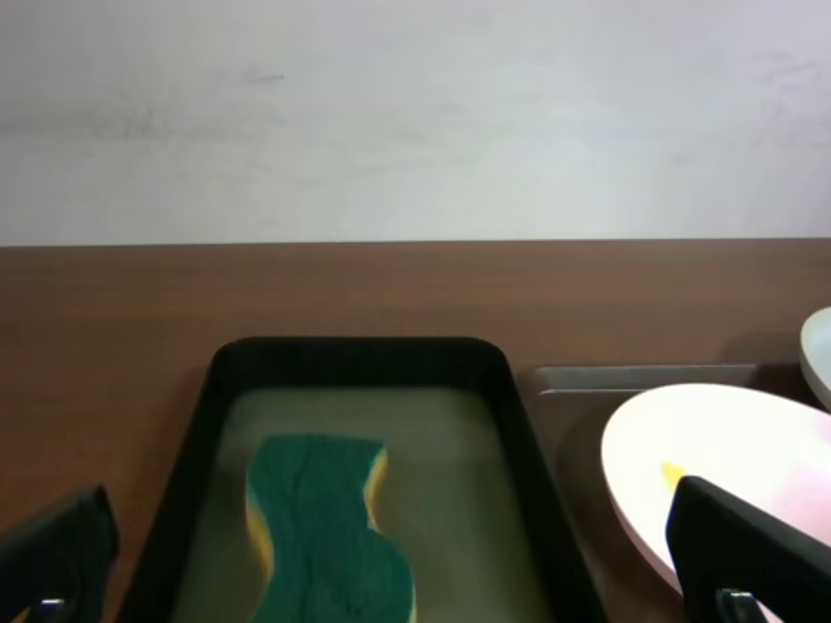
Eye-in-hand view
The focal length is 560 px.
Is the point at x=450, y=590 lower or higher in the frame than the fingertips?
lower
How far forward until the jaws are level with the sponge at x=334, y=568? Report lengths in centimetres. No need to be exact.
approx. 10 cm
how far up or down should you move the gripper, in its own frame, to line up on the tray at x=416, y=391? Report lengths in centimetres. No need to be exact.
down 15 cm
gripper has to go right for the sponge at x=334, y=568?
no
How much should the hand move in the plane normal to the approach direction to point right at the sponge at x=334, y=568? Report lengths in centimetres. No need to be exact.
left 3 cm / down 13 cm
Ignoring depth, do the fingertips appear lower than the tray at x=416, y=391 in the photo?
yes
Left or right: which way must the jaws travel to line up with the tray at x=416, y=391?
right
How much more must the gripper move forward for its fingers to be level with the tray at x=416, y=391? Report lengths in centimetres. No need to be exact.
approx. 26 cm
